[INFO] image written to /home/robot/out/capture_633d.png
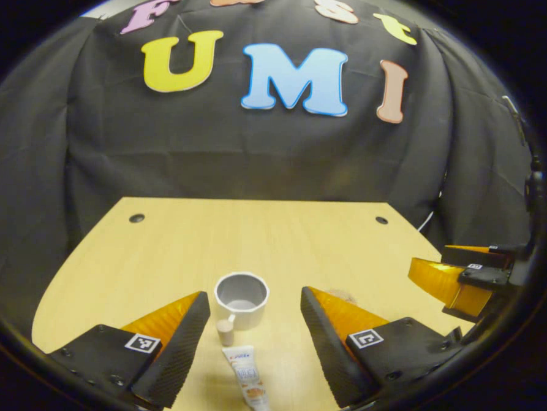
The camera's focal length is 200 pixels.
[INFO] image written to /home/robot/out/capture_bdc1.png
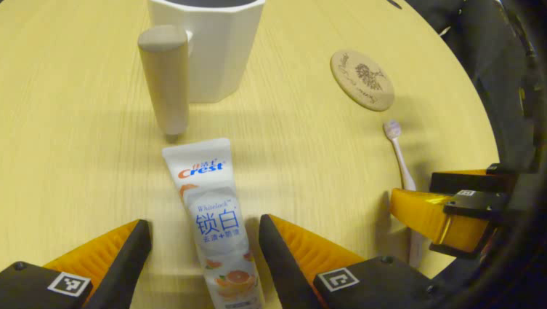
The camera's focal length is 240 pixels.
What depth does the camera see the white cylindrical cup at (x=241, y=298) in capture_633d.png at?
0.33 meters.
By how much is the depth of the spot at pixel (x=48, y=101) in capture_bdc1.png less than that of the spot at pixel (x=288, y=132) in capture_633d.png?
0.54 meters.
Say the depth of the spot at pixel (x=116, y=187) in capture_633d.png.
0.68 meters.
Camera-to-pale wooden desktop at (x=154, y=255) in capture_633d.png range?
0.40 meters.
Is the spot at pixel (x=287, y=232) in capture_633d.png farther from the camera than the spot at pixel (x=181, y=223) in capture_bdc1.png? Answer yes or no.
Yes.
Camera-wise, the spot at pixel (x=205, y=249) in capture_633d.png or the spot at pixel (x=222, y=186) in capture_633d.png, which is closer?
The spot at pixel (x=205, y=249) in capture_633d.png.
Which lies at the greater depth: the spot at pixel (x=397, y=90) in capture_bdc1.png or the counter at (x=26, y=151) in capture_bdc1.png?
The spot at pixel (x=397, y=90) in capture_bdc1.png.
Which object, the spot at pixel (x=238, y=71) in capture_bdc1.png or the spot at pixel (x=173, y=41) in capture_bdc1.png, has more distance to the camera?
The spot at pixel (x=238, y=71) in capture_bdc1.png.
